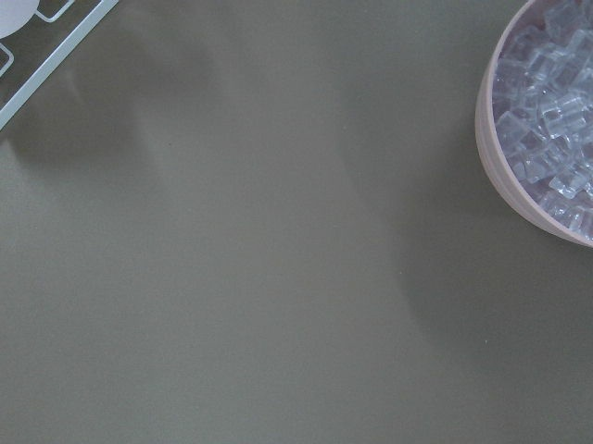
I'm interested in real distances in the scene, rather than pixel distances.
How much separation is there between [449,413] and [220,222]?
0.25 meters

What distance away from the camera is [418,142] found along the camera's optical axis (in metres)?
0.38

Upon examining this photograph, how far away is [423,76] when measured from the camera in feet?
1.25

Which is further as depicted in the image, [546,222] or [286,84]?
[286,84]

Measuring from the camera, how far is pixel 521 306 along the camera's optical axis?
36.5 cm

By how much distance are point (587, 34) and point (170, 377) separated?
42.2 centimetres

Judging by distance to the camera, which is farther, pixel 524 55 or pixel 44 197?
pixel 44 197

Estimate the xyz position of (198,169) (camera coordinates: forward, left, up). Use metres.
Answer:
(0.379, 0.086, 0.048)

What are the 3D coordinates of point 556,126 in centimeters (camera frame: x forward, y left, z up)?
(32.0, -19.3, 7.3)

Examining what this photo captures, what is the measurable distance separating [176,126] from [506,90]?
268mm

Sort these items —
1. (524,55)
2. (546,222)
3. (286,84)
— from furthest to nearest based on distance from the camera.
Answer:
(286,84) → (524,55) → (546,222)

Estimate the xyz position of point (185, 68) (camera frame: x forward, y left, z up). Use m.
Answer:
(0.387, 0.100, 0.140)

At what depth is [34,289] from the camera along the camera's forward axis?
0.37m

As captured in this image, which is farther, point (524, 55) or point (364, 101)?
point (364, 101)

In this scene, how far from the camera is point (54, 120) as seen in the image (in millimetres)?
385

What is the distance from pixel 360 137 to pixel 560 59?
0.518ft

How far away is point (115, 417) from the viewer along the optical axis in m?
0.36

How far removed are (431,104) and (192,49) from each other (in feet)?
0.72

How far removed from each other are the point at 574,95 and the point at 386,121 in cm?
14.1

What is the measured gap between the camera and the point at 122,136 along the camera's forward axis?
0.38m

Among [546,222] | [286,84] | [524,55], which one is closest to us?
[546,222]

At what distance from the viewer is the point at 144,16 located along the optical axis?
0.39 meters

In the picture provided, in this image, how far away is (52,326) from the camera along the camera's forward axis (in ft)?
1.22
